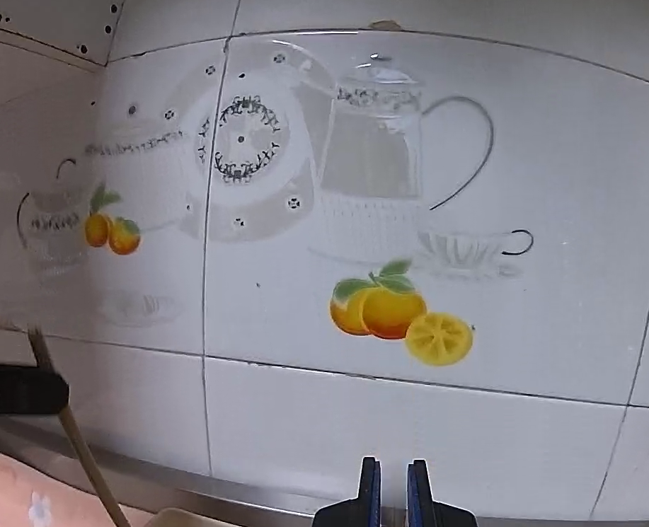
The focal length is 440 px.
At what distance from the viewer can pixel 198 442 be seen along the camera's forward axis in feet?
1.097

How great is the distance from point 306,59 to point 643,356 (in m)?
0.326

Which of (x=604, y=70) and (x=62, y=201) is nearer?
(x=604, y=70)

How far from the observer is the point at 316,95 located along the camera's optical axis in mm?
292

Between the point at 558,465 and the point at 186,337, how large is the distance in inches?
12.10

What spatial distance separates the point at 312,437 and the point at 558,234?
0.761 feet

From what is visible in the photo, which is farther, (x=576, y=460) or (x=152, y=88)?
(x=152, y=88)

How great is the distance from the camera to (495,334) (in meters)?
0.276

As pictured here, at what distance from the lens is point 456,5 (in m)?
0.266

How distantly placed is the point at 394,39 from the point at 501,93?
0.082m

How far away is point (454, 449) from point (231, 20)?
373 mm

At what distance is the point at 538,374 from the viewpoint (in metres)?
0.271

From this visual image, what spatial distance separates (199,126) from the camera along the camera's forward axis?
1.026 feet

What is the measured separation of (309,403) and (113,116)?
291 mm

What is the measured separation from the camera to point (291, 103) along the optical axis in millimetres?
297

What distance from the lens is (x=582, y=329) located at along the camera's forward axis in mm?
262

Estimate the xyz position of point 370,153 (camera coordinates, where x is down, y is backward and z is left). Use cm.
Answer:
(-7.5, -28.7, -2.9)

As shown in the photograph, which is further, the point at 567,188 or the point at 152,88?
the point at 152,88

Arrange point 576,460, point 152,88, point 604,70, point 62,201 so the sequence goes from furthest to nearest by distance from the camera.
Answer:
1. point 62,201
2. point 152,88
3. point 576,460
4. point 604,70

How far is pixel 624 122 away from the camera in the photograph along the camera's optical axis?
0.245 metres

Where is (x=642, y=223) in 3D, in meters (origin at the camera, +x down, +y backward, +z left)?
(-0.041, -0.247, -0.217)

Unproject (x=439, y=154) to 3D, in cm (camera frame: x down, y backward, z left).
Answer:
(-7.5, -27.7, -7.3)

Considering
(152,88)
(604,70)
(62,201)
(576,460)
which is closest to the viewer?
(604,70)
